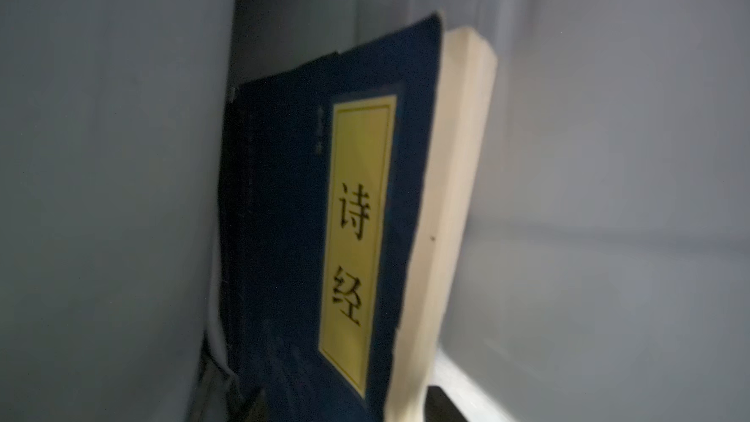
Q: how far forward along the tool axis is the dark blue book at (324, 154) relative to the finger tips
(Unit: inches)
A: I'd say 2.3 in.
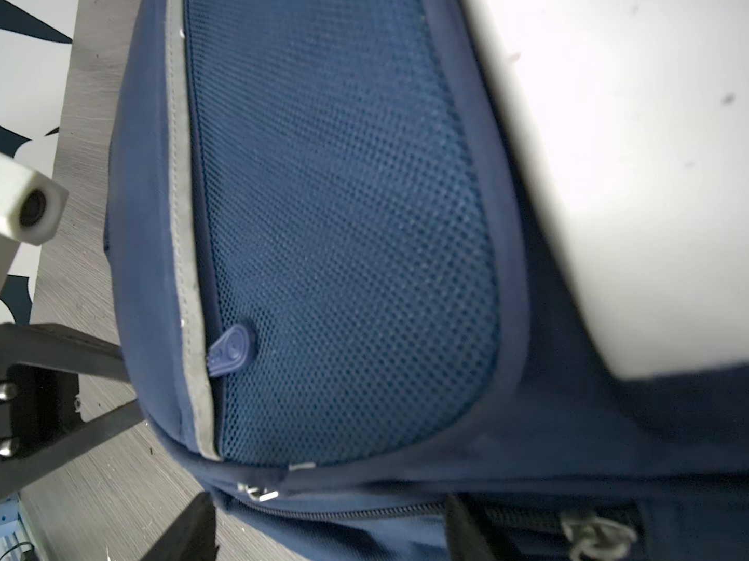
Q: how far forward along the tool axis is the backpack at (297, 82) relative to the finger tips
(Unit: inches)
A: I'd say 1.7 in.
